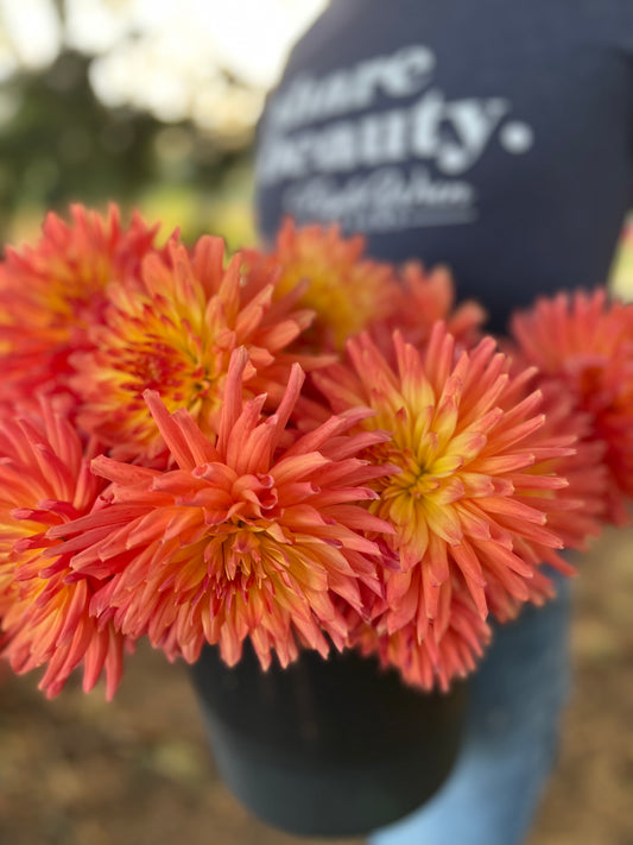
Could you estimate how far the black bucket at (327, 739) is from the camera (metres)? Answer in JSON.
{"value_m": 0.724}
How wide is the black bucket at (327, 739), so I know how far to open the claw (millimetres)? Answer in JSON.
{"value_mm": 185}
